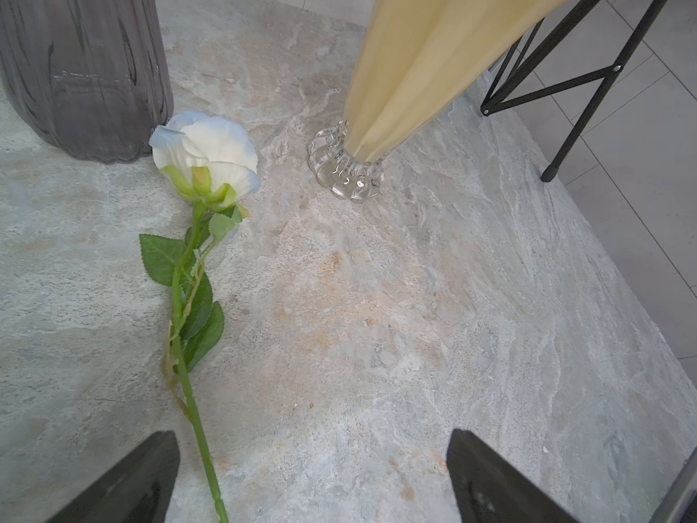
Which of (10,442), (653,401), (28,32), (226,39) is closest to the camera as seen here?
(10,442)

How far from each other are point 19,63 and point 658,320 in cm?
86.8

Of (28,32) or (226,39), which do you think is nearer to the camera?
(28,32)

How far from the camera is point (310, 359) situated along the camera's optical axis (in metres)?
0.219

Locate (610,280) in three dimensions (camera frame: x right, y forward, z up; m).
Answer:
(0.402, 0.506, -0.028)

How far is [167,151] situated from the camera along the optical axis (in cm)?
18.0

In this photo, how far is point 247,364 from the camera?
0.641 feet

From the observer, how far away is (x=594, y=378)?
1.235 feet

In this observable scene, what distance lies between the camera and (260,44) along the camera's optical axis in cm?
35.0

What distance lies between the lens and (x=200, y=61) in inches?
11.53

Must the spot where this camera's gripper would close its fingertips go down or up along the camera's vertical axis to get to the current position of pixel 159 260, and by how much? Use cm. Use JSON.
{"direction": "up", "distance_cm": 5.4}

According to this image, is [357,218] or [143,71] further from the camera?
[357,218]

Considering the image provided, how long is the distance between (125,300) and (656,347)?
2.210ft

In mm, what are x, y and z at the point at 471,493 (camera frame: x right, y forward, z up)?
(34, 84, -61)

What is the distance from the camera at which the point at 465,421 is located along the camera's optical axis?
261mm

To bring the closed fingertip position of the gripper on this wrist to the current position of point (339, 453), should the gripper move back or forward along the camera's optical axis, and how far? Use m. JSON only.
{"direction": "forward", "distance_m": 0.108}

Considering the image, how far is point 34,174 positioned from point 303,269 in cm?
20.0

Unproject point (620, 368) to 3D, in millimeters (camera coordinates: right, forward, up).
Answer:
(342, 412, -128)

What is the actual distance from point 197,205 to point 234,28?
0.885 feet

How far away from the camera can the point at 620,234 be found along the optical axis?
2.051ft

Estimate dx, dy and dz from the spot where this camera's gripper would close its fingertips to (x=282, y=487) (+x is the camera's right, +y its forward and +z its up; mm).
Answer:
(-31, 83, -79)

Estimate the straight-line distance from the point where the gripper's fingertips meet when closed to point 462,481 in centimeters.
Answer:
4.5

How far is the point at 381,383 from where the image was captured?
0.240 m

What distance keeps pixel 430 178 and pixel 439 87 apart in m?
0.187

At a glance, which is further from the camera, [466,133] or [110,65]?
[466,133]

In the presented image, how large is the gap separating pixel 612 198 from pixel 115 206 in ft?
2.630

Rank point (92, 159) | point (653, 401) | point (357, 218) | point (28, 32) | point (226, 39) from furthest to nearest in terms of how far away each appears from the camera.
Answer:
1. point (653, 401)
2. point (226, 39)
3. point (357, 218)
4. point (92, 159)
5. point (28, 32)
